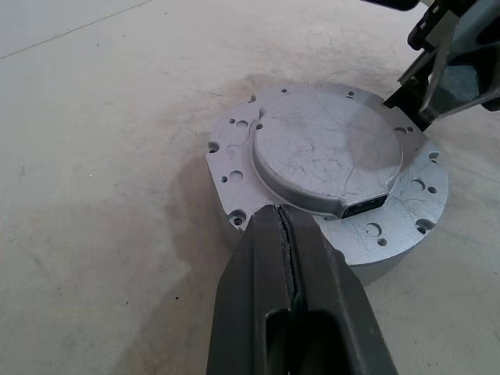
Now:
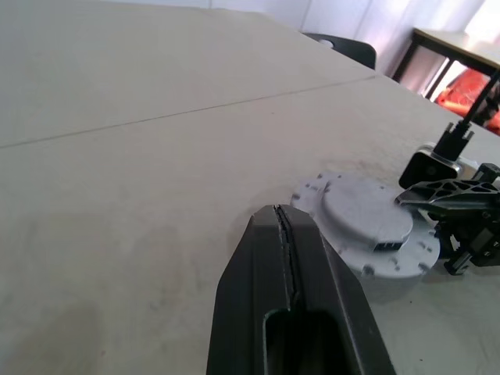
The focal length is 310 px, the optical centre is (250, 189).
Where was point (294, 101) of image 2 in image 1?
[140, 17]
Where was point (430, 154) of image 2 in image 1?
moved
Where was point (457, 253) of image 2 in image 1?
moved
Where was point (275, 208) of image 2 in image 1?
on the gripper
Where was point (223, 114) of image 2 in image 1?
[6, 74]
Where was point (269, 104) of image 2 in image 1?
[98, 33]
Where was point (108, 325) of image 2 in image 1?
out of view
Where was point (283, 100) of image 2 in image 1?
[122, 20]
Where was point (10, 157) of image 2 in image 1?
out of view
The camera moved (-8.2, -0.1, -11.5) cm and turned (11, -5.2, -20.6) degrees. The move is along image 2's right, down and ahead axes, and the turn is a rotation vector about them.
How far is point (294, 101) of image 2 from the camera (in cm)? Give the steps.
In image 1: (140, 17)
Lens distortion: small
Without the rotation = (140, 17) rotated by (-11, 5.2, 20.6) degrees = (228, 70)
Shift in x = 228 - 294 = -66 px
Pixels from centre = 228 - 250 = -22 px
Depth = (focal length * move right - pixels from centre * move ahead) / shift = (310 * (-8.2) - (-22) * (-11.5)) / (-66) = (-2542 - 253) / (-66) = -2795 / (-66) = 42.3 cm
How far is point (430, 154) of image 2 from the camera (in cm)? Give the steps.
In image 1: it moved, so can't triangulate
Depth by eye ~ 25.2 cm
